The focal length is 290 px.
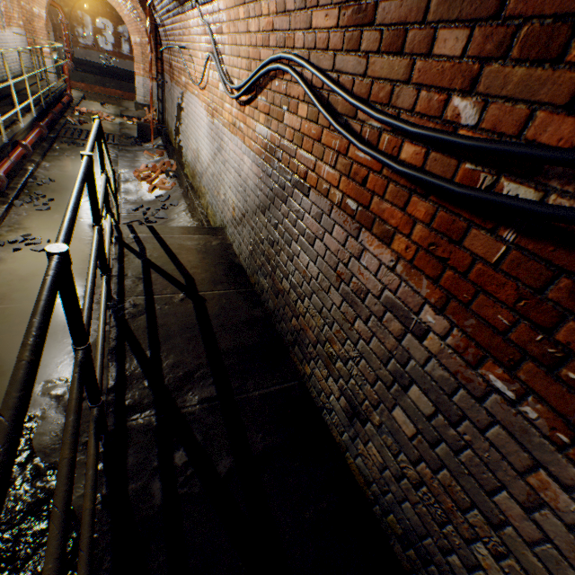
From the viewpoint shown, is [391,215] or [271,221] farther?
[271,221]

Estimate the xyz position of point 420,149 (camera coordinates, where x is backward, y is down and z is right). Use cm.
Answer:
(-121, -58, 56)

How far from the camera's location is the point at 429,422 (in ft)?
4.32

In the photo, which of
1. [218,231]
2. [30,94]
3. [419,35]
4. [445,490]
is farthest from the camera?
[30,94]

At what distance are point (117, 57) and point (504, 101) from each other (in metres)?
32.6

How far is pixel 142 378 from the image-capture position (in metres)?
2.06

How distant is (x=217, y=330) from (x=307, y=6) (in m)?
2.37

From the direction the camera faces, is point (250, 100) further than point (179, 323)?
Yes

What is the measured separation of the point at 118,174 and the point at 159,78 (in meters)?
4.23

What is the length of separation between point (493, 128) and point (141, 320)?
262 centimetres

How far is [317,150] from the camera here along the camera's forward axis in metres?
1.90

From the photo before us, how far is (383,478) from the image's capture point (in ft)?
5.30

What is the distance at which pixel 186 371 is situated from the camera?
2.19 meters

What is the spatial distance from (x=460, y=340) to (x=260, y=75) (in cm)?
249

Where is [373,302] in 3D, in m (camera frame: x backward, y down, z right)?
(-1.57, 0.08, 0.47)

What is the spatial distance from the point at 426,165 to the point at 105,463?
222cm

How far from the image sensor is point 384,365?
154cm

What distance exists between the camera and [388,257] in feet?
4.74

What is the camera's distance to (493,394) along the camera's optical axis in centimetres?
105

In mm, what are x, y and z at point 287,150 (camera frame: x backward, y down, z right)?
(-2277, -1085, 4)

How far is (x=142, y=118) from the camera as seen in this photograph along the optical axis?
13672 mm

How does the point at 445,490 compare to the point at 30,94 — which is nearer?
the point at 445,490

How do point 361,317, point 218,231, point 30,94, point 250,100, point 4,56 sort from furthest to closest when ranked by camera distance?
point 30,94
point 4,56
point 218,231
point 250,100
point 361,317
